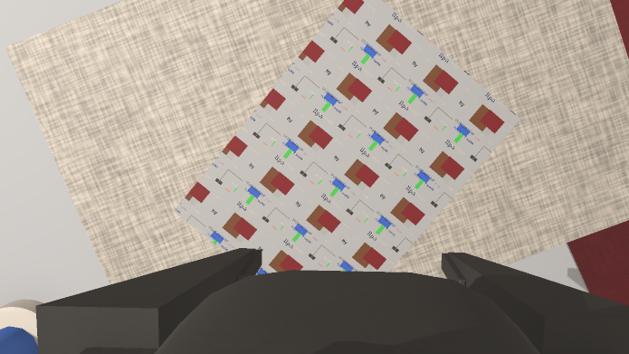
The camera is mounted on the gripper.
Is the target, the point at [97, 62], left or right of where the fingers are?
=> left
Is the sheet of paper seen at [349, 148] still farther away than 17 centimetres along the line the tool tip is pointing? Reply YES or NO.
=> YES
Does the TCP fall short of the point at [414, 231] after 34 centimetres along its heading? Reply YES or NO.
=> NO
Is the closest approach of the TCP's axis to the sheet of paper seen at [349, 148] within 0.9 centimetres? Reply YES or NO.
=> NO
